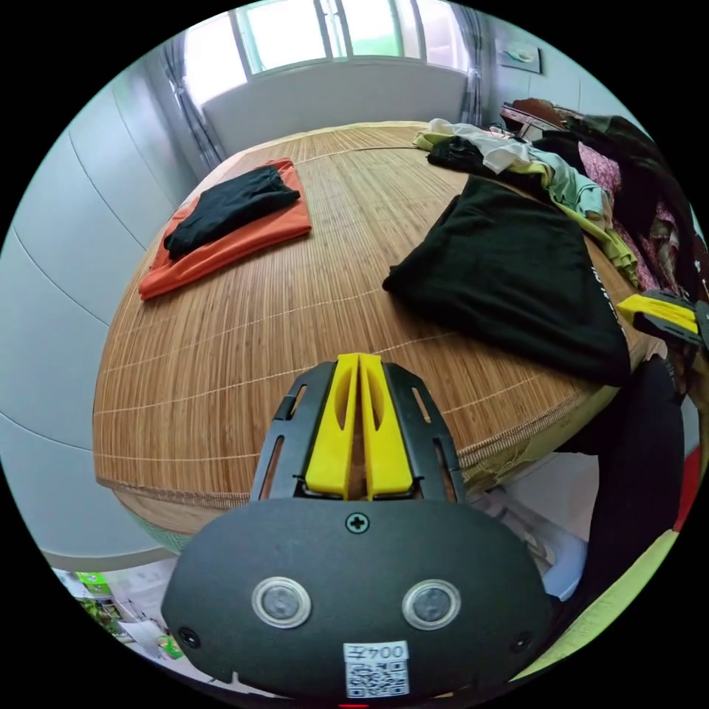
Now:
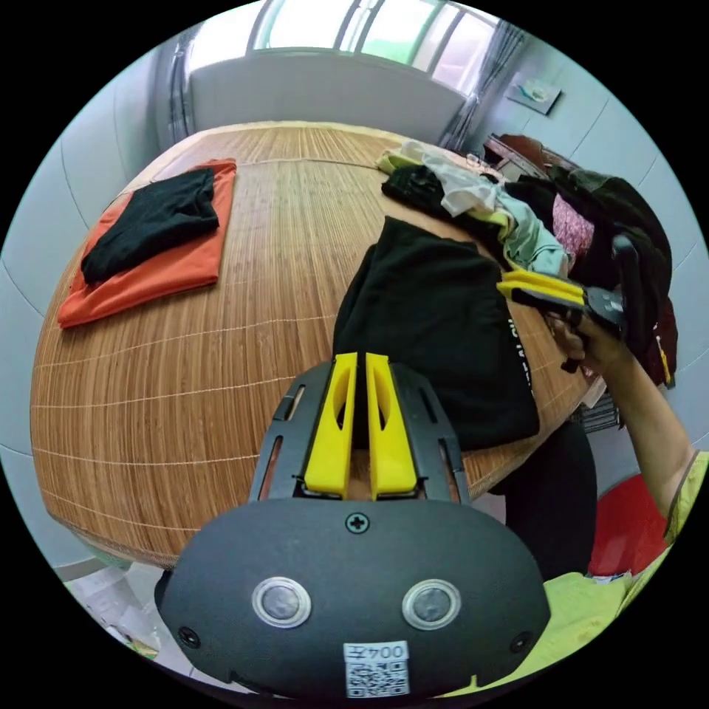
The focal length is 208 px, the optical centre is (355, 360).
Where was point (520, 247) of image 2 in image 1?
[563, 191]
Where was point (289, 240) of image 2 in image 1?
[366, 200]
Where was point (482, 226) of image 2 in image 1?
[525, 177]
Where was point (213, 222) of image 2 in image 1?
[295, 194]
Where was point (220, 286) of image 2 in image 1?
[314, 235]
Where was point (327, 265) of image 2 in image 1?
[406, 212]
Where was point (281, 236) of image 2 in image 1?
[358, 199]
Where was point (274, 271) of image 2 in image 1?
[361, 219]
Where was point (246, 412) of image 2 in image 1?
[360, 316]
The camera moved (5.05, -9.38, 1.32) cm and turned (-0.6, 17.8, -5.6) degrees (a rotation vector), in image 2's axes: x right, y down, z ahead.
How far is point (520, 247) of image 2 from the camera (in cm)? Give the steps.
Same point in image 1: (563, 191)
Lens distortion: too large to triangulate
Depth ≈ 36.7 cm
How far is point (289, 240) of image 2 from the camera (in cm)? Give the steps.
Same point in image 1: (366, 200)
Lens distortion: too large to triangulate
Depth ≈ 26.3 cm
